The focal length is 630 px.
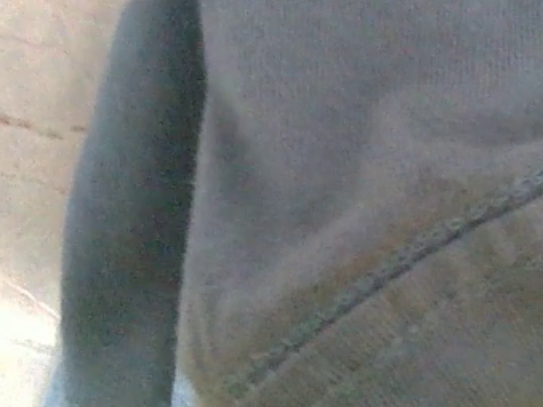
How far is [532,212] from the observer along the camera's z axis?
7.0cm

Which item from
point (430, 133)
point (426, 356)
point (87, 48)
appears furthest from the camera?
point (87, 48)

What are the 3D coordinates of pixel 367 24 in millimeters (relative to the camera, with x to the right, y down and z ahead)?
(15, -27, 95)

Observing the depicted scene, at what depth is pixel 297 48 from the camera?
9.4cm

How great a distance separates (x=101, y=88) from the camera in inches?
4.33

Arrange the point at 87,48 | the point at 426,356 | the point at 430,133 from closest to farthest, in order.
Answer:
1. the point at 426,356
2. the point at 430,133
3. the point at 87,48

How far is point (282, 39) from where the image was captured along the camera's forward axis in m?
0.094

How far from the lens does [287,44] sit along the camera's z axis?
94 mm

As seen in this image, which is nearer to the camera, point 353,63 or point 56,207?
point 353,63

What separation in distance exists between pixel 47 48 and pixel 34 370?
61mm

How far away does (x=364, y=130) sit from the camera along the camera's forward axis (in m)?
0.091

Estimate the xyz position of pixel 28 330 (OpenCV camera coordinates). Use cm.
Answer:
(-4.5, 2.4, 12.4)

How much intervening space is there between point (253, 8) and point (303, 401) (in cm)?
5.6

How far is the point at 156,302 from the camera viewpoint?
0.115m

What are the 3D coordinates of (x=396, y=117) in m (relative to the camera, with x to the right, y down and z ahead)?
(0.018, -0.013, 0.091)

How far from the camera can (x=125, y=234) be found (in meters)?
0.113

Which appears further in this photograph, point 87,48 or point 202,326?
point 87,48

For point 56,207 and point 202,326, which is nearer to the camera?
point 202,326

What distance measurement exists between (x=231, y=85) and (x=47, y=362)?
0.070 metres

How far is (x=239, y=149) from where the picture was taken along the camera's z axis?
0.092 metres

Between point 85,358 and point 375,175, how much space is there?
2.68 inches
